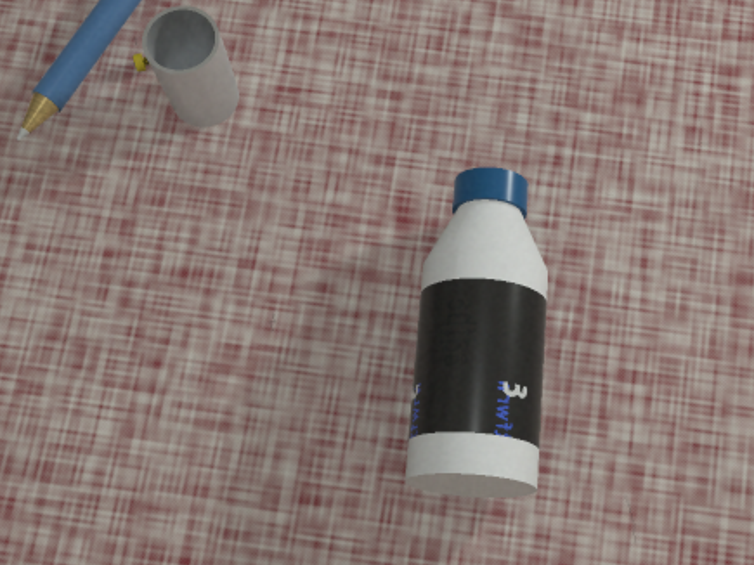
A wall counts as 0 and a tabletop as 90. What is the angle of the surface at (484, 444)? Roughly 81°.
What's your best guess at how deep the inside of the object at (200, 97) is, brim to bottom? Roughly 4.3 centimeters.
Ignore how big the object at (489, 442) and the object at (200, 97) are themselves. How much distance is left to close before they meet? Roughly 10.6 centimeters.
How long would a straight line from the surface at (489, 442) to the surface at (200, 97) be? Roughly 19.3 centimeters.
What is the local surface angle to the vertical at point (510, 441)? Roughly 57°.
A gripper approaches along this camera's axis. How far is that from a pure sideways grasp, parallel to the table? Roughly 69°.
